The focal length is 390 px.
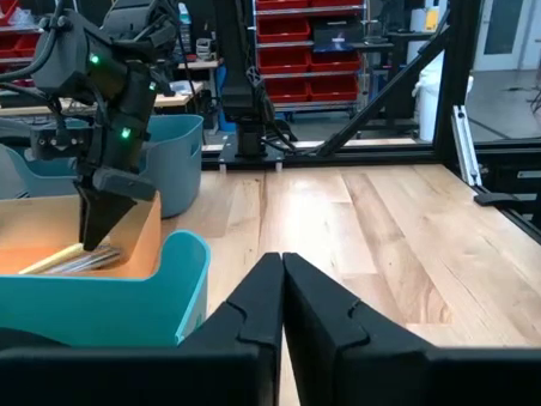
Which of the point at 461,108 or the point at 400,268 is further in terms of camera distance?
the point at 461,108

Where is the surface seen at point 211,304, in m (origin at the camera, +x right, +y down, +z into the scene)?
(-0.062, 0.105, 0.397)

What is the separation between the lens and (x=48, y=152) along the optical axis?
37.4 cm

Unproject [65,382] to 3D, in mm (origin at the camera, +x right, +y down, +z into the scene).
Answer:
(-19, 16, 34)

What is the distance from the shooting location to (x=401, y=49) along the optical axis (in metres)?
3.609

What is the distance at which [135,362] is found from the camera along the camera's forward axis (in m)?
0.034

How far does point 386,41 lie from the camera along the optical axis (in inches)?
145.75

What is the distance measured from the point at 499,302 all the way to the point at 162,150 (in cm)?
43.1

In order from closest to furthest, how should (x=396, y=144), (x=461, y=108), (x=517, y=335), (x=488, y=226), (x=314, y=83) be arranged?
1. (x=517, y=335)
2. (x=488, y=226)
3. (x=461, y=108)
4. (x=396, y=144)
5. (x=314, y=83)

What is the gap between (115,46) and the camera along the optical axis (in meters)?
0.389

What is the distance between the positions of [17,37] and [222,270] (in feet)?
18.063

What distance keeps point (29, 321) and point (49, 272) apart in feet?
0.460

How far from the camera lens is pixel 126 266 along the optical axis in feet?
1.503

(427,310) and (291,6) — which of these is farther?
(291,6)

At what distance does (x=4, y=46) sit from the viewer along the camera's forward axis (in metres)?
4.551

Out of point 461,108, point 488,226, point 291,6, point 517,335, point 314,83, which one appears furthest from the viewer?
point 314,83

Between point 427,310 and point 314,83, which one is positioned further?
point 314,83

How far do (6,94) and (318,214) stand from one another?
95.46 inches

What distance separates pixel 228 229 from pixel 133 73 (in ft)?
0.796

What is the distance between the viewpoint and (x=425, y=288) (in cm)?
41.6

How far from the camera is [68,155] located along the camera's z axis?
15.14 inches

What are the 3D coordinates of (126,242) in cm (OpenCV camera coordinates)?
(-19.2, 5.2, 50.3)

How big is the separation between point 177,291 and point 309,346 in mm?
236
